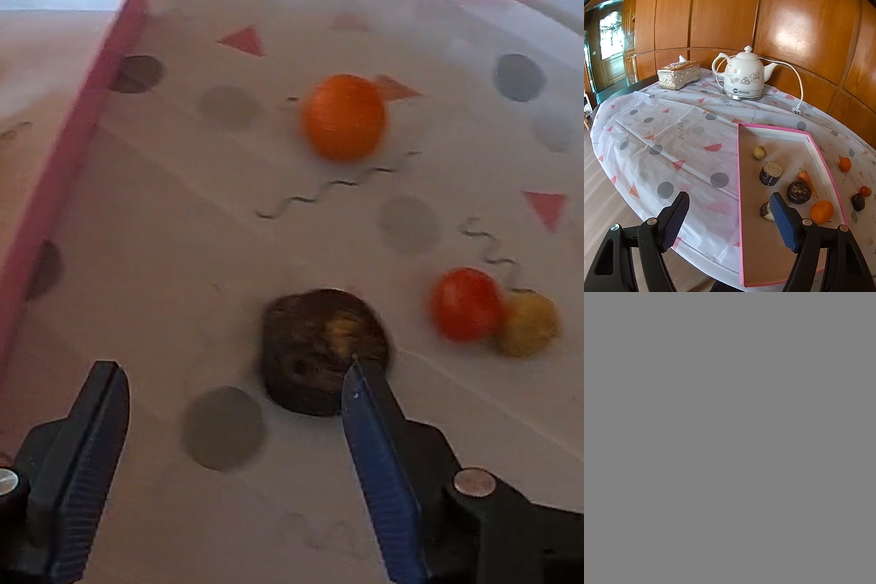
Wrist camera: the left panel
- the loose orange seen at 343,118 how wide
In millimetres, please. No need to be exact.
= 39
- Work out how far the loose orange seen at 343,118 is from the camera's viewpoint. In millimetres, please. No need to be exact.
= 235
